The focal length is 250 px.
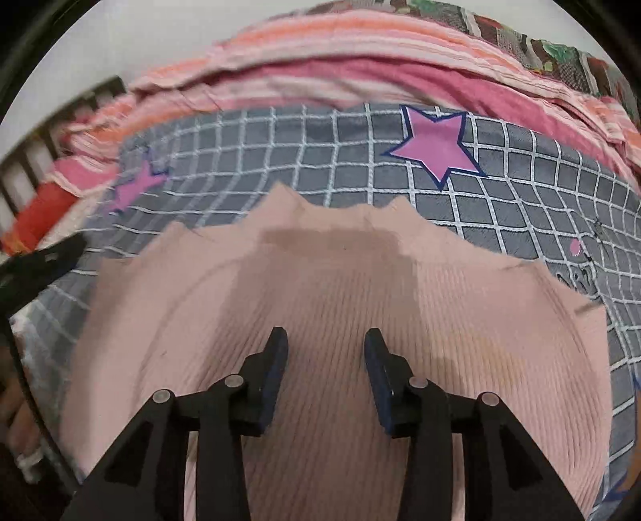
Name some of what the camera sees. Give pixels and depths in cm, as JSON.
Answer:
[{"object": "pink sweater", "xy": [344, 304], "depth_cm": 14.4}]

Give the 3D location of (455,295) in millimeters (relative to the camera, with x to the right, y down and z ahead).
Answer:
(84, 15, 143)

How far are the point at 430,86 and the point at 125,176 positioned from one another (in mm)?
547

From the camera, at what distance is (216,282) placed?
0.525 feet

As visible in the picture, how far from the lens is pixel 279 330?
0.118m

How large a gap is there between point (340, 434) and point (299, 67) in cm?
38.0

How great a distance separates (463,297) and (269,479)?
0.150 m

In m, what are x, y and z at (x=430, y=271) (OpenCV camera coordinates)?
(0.073, -0.001, 0.159)

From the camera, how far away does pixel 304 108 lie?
26.2 centimetres

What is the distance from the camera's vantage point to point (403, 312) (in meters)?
0.138

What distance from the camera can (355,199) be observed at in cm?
23.4

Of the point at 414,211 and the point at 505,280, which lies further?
the point at 414,211

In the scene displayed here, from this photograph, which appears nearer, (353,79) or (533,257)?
(533,257)

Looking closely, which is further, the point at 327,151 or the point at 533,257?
the point at 327,151

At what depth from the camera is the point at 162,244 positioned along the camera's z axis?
0.603 ft

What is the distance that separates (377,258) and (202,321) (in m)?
0.123

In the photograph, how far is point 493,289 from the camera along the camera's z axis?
14.3 cm

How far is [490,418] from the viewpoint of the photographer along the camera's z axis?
0.056 meters
